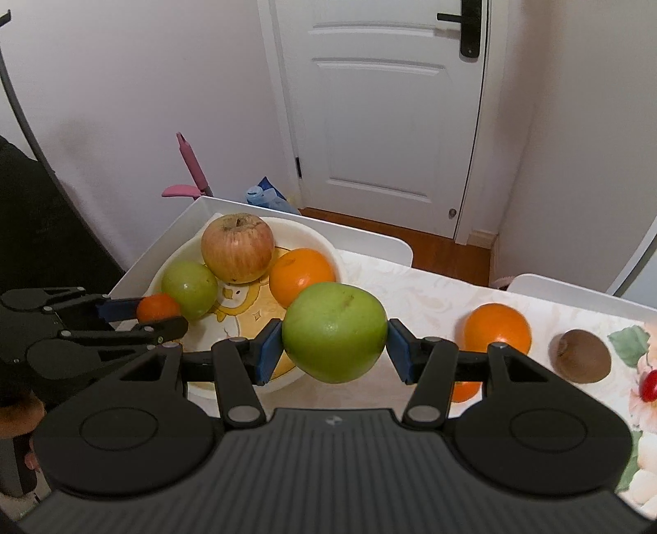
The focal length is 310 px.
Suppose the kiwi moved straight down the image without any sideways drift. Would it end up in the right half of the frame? yes
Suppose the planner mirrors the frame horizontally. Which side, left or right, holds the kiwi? left
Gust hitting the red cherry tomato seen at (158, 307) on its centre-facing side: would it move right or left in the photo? left
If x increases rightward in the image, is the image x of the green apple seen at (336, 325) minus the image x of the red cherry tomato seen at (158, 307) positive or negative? positive
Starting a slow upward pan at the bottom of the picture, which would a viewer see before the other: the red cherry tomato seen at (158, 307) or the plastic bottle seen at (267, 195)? the red cherry tomato
